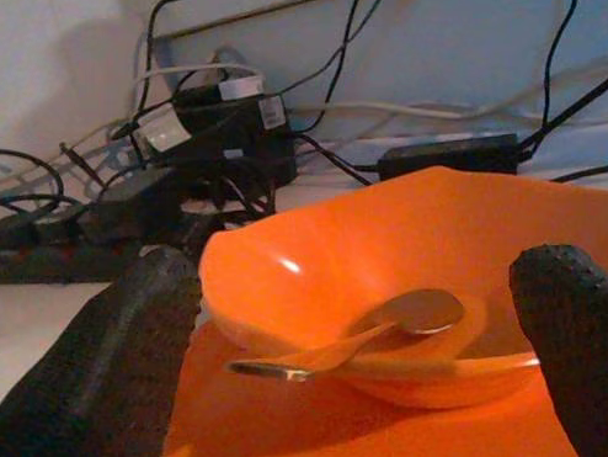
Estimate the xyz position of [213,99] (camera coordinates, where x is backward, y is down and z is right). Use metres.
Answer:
(-0.570, -0.147, -0.103)

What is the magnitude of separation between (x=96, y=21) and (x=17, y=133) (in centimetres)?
17.7

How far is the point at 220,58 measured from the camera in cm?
65.7

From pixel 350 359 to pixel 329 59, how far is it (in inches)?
18.39

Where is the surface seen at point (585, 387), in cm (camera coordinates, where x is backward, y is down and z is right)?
(-7.6, 2.5, 4.4)

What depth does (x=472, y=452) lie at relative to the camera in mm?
171

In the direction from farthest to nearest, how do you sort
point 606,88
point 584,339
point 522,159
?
point 522,159 > point 606,88 > point 584,339

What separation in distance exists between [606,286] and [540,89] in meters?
0.42

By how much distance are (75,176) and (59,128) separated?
0.07 metres

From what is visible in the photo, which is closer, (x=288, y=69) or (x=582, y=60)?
(x=582, y=60)

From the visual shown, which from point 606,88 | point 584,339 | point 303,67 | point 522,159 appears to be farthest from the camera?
point 303,67

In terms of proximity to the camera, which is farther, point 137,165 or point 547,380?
point 137,165

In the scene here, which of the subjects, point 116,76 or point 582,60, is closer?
point 582,60

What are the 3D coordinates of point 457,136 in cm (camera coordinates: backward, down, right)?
(-50.1, -9.4, 15.5)

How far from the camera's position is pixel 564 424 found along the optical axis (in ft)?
0.27

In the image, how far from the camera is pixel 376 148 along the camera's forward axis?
558 millimetres

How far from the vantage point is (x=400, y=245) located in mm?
288

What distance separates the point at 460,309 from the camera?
238 millimetres

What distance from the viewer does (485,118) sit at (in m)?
0.48

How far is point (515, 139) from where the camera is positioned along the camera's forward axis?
45.3 centimetres

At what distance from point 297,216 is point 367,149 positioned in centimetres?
29.6

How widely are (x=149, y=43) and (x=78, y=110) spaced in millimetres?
124

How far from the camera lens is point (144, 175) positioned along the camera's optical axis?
0.42m
